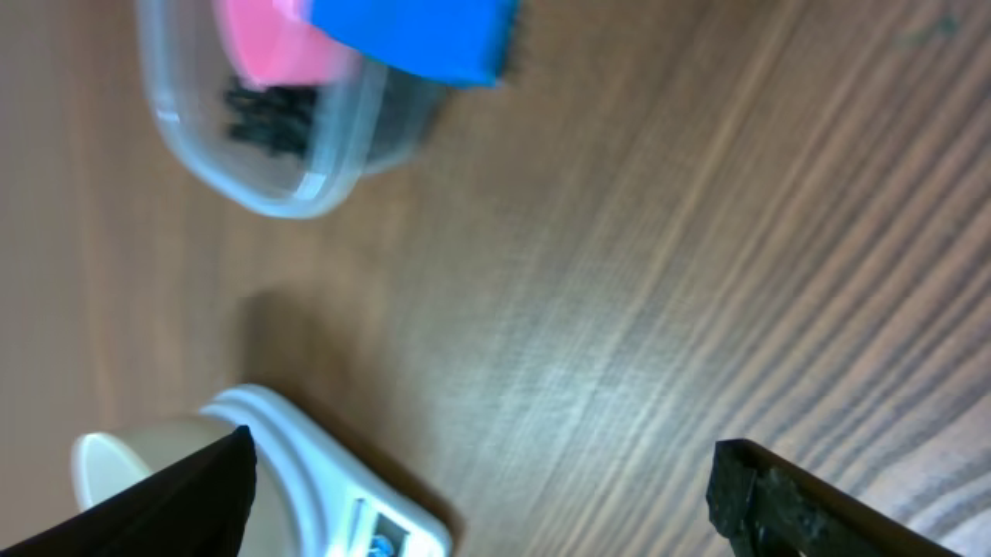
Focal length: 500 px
- How much farther forward along the approach axis is the pink cup near (284, 53) than the fingertips?
- About 13.5 cm.
- Which way is the pink cup near (284, 53) from the gripper, left or right?
- Left.
- how far is the pink cup near (284, 53) off the gripper line vertically in the hand cam
- 7.0 cm up.
